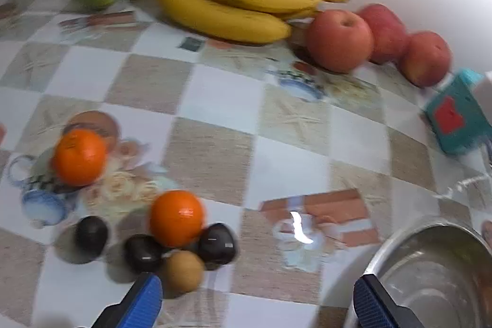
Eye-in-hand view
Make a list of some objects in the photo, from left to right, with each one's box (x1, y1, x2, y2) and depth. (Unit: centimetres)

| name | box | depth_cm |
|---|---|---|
| orange fruit | [51, 129, 107, 187] | 16.2 |
| black round fruit | [74, 216, 109, 258] | 15.6 |
| black round fruit | [123, 234, 165, 273] | 16.3 |
| orange fruit | [149, 190, 204, 247] | 16.5 |
| brown round fruit | [161, 251, 205, 294] | 16.4 |
| black round fruit | [196, 223, 238, 265] | 17.7 |
| red apple | [306, 9, 373, 73] | 24.9 |
| red apple | [358, 4, 409, 64] | 28.1 |
| red apple | [398, 31, 452, 87] | 29.4 |

